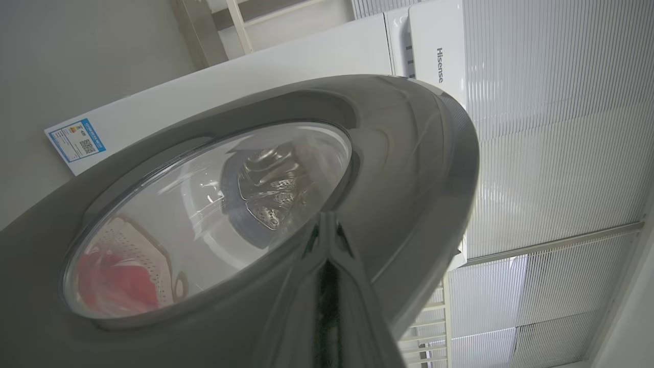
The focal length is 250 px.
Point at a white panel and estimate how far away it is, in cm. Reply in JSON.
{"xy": [445, 31], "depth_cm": 36.8}
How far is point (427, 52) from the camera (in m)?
0.38
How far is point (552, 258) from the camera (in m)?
1.66
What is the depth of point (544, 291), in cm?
179.0
